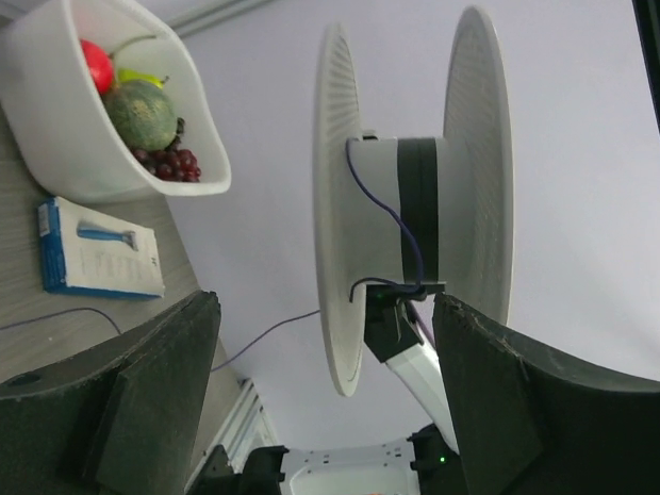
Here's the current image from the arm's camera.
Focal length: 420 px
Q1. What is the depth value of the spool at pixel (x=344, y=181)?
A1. 0.207 meters.

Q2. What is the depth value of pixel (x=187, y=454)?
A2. 0.115 meters.

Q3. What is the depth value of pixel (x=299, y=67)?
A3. 0.803 meters.

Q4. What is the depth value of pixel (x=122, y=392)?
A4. 0.078 meters.

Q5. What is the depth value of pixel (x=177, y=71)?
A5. 0.745 meters.

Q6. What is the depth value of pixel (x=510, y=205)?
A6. 0.155 meters.

